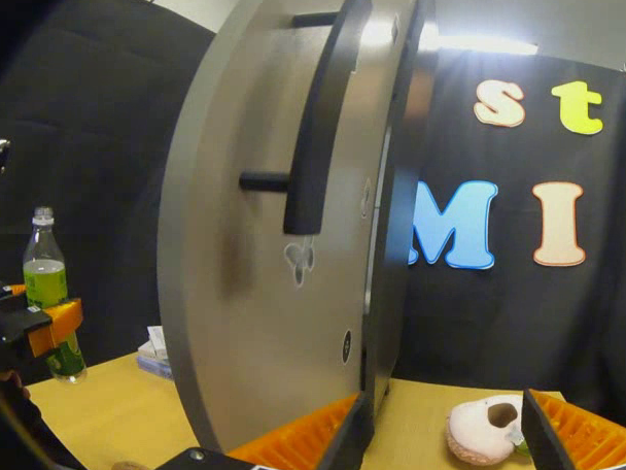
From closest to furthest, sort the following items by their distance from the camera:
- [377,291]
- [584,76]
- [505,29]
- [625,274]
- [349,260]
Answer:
1. [349,260]
2. [377,291]
3. [625,274]
4. [584,76]
5. [505,29]

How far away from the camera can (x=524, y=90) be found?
867 mm

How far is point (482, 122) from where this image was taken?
893 mm

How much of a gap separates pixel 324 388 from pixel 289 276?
0.144 metres

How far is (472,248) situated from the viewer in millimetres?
823

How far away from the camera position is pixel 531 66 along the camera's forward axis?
875 millimetres

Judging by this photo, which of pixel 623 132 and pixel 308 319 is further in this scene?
pixel 623 132

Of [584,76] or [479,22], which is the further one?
[479,22]

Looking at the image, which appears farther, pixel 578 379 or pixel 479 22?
pixel 479 22

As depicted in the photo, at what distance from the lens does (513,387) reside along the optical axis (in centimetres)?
72.2

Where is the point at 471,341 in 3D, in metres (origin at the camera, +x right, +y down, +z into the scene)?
(0.417, 0.340, 0.786)

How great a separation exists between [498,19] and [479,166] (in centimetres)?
192.0

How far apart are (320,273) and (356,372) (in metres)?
0.222

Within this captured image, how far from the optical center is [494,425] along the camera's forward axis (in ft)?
1.314

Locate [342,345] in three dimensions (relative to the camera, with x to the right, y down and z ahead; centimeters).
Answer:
(2.4, 12.9, 32.5)

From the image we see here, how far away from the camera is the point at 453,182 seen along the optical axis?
880mm

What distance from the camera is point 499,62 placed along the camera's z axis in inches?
36.24

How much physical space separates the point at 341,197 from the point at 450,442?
0.500 m

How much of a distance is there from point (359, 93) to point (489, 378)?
89.1 centimetres

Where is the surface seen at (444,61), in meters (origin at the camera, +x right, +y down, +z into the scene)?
(0.407, -0.734, 0.987)

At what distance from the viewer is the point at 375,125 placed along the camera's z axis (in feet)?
1.173

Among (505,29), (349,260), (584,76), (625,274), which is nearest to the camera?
(349,260)

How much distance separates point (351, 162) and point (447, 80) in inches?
37.02
